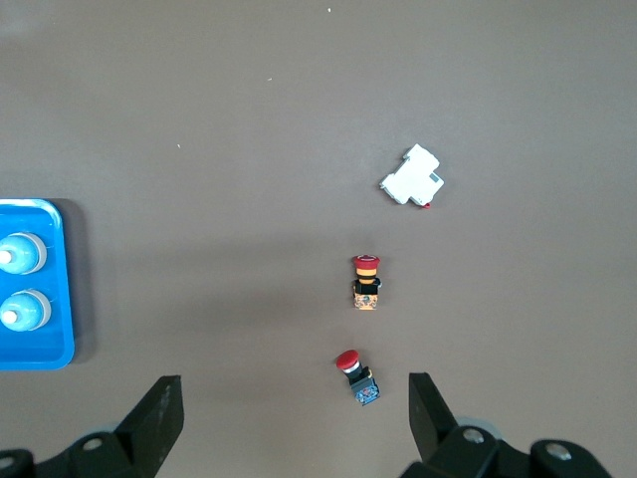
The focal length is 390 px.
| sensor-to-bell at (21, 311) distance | 57.2 cm. |
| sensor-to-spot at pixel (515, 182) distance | 56.9 cm. |
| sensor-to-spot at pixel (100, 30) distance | 55.8 cm. |
